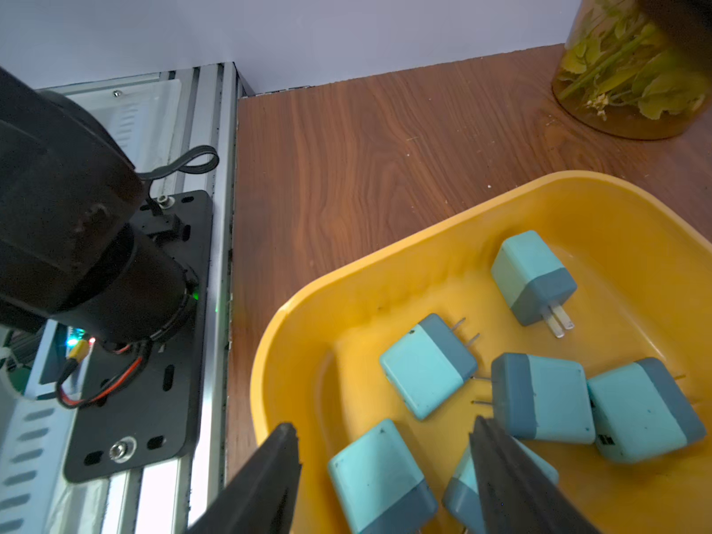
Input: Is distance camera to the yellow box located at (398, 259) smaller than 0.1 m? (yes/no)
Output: No.
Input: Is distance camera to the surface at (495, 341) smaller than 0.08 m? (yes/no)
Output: No.
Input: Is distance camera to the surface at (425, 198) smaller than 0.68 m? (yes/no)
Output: Yes.
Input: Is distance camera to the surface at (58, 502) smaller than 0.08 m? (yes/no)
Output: No.
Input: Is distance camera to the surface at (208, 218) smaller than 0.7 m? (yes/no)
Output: Yes.
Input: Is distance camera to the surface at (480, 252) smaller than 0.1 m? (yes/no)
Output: No.
